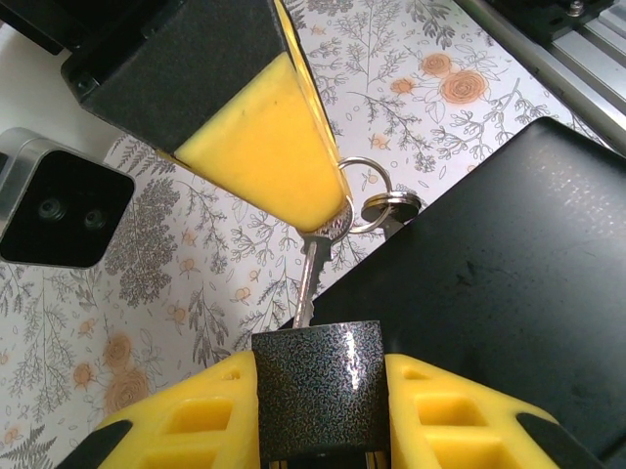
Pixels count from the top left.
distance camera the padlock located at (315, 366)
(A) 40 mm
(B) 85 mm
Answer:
(B) 85 mm
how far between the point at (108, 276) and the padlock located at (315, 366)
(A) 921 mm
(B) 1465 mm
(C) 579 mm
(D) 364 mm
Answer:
(D) 364 mm
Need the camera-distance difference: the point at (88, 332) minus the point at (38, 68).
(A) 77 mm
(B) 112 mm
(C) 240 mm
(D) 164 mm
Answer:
(C) 240 mm
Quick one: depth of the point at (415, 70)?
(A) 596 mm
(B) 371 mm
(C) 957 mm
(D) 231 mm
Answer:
(B) 371 mm
